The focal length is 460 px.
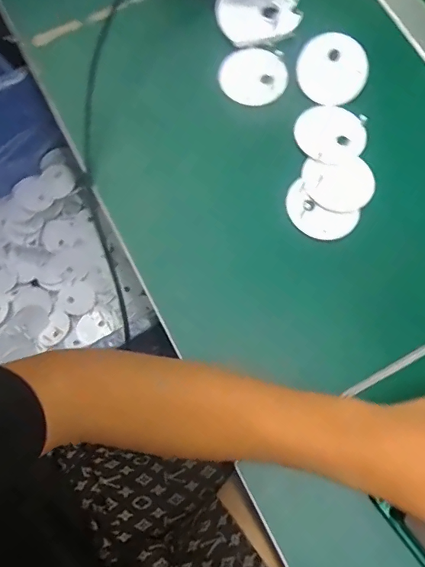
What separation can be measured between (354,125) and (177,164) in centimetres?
17.8

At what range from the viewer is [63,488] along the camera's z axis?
470 millimetres

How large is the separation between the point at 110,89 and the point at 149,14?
0.292 feet

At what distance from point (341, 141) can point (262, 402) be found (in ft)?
0.845

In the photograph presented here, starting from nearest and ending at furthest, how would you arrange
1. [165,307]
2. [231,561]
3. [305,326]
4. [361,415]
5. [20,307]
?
[361,415] → [231,561] → [165,307] → [305,326] → [20,307]

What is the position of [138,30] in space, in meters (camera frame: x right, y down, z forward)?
(-0.074, -0.253, 0.460)

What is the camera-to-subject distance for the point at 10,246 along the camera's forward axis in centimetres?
81.7

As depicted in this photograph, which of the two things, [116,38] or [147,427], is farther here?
[116,38]

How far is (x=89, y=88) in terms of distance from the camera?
42.5 cm

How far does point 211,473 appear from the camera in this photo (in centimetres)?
50.4

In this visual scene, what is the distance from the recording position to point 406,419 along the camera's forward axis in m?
0.284

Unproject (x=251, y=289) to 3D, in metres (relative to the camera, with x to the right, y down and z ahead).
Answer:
(0.052, 0.008, 0.606)

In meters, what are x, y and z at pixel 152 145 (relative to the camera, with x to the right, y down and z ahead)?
(-0.059, -0.136, 0.454)

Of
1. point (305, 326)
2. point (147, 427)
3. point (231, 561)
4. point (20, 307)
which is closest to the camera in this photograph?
point (147, 427)

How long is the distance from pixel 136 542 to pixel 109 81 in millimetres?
467

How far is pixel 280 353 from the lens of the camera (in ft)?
2.123

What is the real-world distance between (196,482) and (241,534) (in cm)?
8.0

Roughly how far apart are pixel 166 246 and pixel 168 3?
25.8 centimetres

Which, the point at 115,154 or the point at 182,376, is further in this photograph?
the point at 115,154

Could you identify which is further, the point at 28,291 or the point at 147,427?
the point at 28,291

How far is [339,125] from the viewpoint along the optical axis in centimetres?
43.5

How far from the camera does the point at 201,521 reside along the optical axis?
46.0 centimetres

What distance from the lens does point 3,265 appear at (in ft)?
2.659
